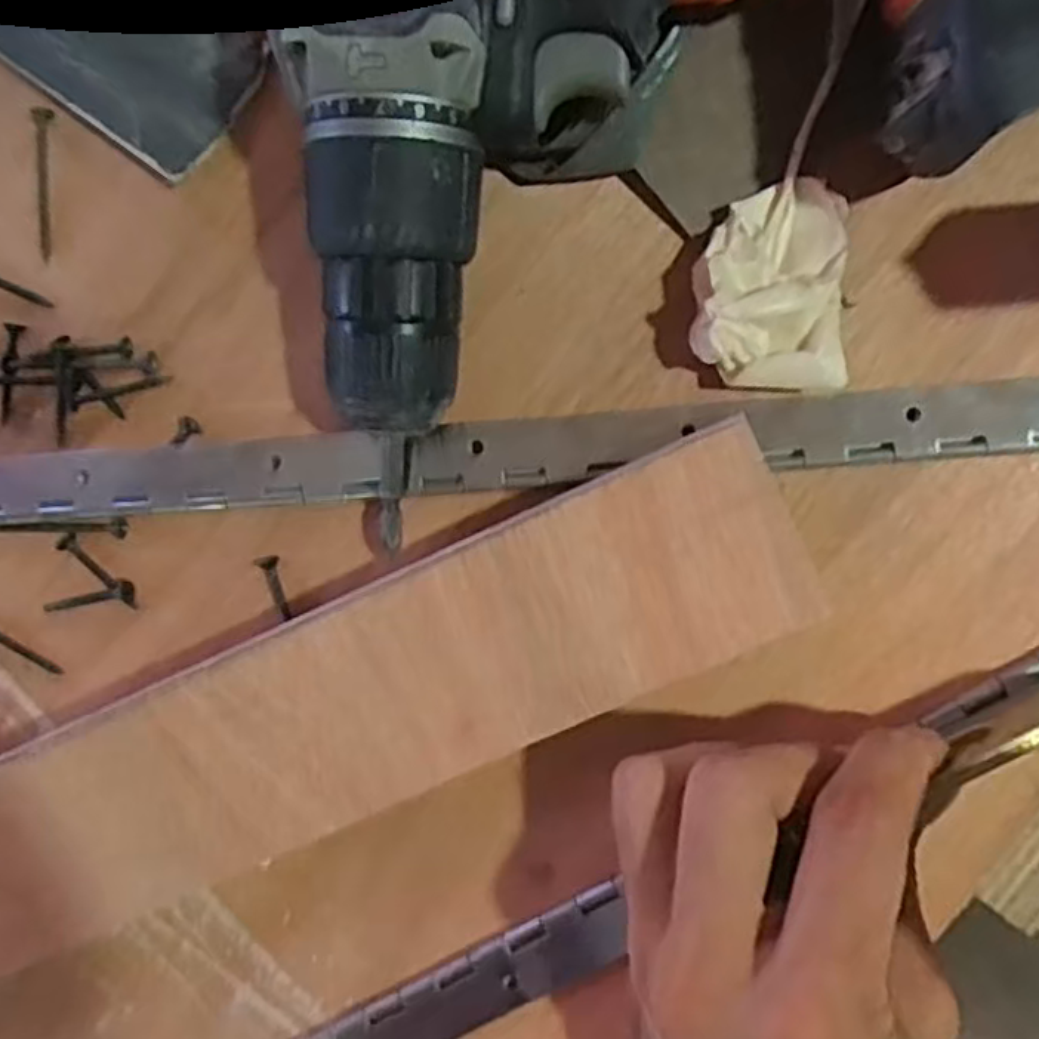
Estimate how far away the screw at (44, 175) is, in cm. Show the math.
Endpoints: (43, 107), (43, 261)
Real size ≈ 5.1 cm
Size in pixels = 261 - 107 = 154 px
Focal length ≈ 950 px
Depth = focal length · real size / size in pixels = 950 · 5.1 / 154 = 31.5 cm
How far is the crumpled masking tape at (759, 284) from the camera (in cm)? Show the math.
Endpoints: (802, 177), (802, 392)
Real size ≈ 6.2 cm
Size in pixels = 392 - 177 = 215 px
Depth = focal length · real size / size in pixels = 950 · 6.2 / 215 = 27.4 cm
